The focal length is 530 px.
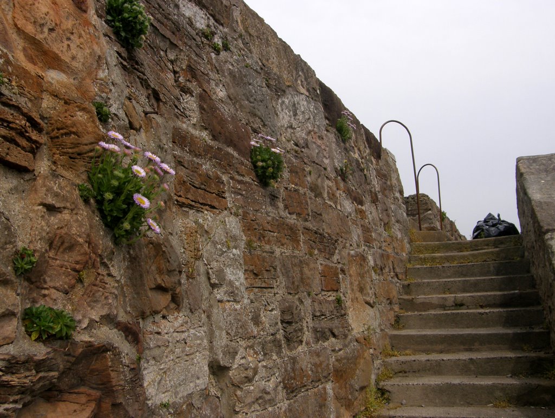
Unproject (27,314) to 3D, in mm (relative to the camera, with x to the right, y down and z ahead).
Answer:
(-667, 283, 1403)

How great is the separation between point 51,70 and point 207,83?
114 cm

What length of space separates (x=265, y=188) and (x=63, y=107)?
1516 mm

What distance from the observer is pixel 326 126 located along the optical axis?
14.0ft

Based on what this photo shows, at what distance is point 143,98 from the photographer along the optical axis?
220 centimetres

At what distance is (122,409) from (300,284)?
1.65 meters

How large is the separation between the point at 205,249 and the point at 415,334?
2865 millimetres

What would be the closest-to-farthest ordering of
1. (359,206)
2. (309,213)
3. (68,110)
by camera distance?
(68,110), (309,213), (359,206)

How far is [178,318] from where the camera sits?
2.08 meters

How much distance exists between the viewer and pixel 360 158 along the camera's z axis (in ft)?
16.5

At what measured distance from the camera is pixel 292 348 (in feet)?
9.53

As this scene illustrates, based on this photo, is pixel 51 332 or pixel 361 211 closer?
pixel 51 332

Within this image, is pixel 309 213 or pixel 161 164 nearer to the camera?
pixel 161 164

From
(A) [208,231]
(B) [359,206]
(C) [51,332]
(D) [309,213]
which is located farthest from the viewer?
(B) [359,206]

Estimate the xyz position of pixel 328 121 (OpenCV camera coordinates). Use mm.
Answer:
(420, -730, 4352)

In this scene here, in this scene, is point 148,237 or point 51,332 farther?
point 148,237

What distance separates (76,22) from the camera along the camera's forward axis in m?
1.86

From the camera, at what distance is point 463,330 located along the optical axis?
4625 millimetres

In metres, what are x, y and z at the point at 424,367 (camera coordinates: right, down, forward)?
(1.19, 1.28, 4.23)

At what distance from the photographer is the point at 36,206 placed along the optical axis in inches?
59.3

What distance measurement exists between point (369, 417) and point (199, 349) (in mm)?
1980

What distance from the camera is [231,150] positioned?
2.82 meters

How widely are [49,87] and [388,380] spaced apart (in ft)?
11.3
